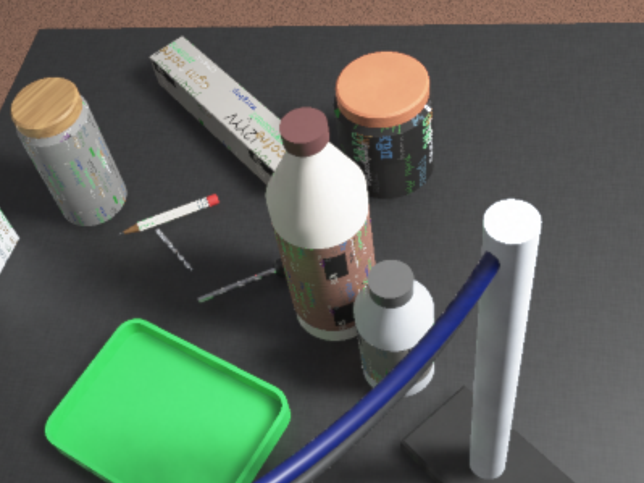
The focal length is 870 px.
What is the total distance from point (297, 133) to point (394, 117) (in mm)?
166

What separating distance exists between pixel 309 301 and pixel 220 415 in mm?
112

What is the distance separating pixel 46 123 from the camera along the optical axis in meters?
0.679

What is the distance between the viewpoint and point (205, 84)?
0.825m

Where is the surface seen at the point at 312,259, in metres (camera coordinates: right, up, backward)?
(-0.007, -0.012, -0.600)

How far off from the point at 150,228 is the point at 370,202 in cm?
19.8

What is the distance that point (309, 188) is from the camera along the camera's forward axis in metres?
0.558

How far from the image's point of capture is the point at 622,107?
31.39 inches

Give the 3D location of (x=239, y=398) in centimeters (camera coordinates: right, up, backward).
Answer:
(-6.4, -12.1, -66.7)

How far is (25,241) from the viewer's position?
2.582 feet

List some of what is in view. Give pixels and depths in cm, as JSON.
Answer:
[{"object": "jar", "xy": [68, 151], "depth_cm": 70.4}, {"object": "tray", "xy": [168, 422], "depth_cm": 66.1}, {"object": "pencil", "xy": [173, 214], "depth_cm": 77.5}]

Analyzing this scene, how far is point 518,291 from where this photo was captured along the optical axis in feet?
1.343

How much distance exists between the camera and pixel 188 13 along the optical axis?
2101 mm

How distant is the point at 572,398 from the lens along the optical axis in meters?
0.643

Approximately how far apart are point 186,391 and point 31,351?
148 mm
